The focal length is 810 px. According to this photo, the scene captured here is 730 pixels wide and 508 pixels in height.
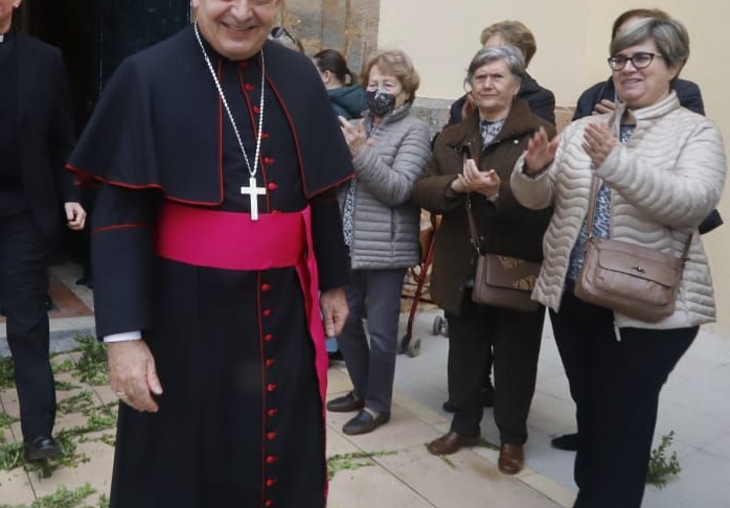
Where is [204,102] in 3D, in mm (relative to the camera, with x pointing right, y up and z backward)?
(-423, 396, -2076)

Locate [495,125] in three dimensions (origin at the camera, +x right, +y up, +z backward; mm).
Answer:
(547, 555, -3561)

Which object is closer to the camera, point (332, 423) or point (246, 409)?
point (246, 409)

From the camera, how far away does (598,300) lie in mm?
2799

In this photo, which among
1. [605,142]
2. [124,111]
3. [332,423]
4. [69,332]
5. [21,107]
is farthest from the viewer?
[69,332]

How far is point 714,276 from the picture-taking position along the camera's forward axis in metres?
6.07

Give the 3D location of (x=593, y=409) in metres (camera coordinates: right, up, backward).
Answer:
(0.80, -0.55, -3.02)

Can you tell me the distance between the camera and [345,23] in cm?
542

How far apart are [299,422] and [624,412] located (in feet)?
4.02

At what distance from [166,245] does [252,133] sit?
0.37 metres

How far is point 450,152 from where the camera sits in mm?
3734

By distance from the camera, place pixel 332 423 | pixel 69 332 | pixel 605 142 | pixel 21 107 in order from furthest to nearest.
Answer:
1. pixel 69 332
2. pixel 332 423
3. pixel 21 107
4. pixel 605 142

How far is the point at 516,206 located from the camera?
3437mm

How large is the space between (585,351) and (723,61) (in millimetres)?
3678

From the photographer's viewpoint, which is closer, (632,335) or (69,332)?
(632,335)

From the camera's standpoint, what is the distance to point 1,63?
3.36 m

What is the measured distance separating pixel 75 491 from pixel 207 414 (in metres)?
1.36

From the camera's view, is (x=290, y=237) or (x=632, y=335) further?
(x=632, y=335)

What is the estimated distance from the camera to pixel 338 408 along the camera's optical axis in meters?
4.28

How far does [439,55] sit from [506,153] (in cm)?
261

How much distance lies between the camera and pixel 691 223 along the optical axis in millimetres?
2795

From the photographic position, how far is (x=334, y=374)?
488 cm

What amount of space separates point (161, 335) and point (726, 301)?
4921 mm
